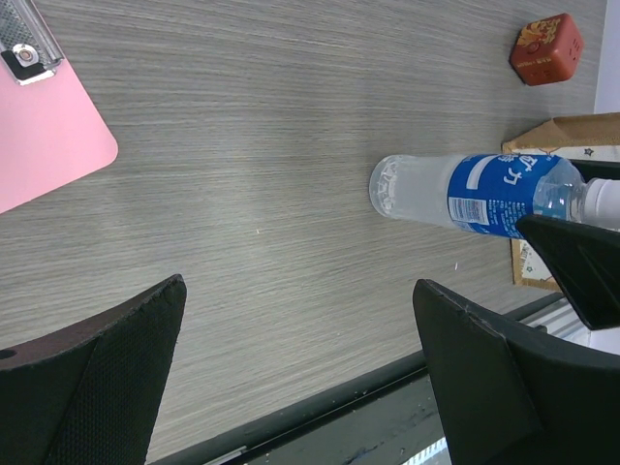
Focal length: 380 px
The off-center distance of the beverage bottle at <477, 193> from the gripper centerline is 128 mm right.
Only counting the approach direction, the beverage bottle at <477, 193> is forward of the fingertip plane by 121 mm.
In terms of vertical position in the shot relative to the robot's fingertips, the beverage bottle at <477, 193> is further up.
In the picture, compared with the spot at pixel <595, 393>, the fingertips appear higher.
